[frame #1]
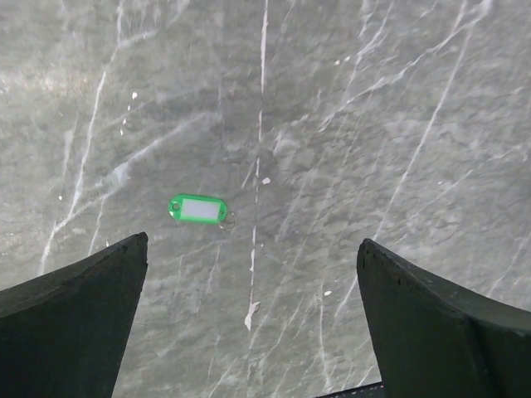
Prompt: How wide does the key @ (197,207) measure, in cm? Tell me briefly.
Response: Best guess: 2.4 cm.

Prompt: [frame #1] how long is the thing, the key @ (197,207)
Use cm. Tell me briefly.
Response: I'd say 5.0 cm.

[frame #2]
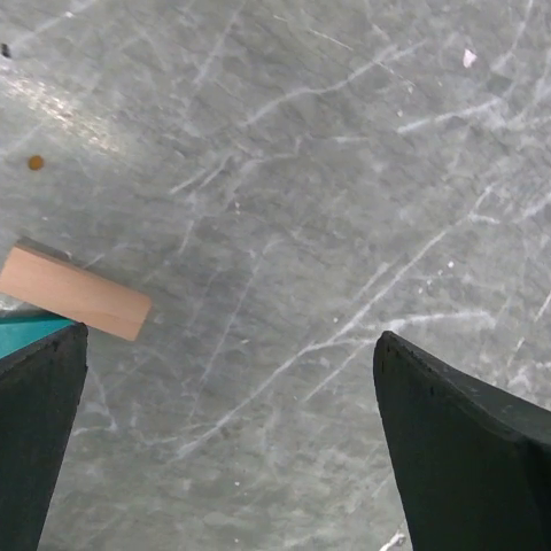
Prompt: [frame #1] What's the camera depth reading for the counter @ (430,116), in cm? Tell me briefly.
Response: Maybe 36.5 cm.

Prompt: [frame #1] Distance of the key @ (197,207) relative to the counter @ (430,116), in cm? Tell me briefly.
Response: Around 25.2 cm, point to point.

